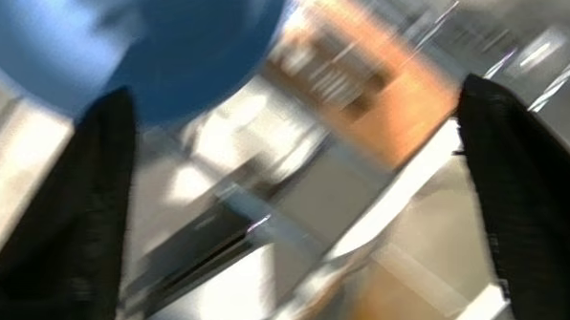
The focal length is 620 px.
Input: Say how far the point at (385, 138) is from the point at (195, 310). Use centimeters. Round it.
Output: 44 cm
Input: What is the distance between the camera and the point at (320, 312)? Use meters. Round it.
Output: 0.28 m
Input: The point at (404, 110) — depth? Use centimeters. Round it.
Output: 27 cm
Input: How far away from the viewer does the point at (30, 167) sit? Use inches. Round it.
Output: 33 in
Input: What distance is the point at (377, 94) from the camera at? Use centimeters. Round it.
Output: 27 cm
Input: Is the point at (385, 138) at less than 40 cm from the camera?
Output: yep
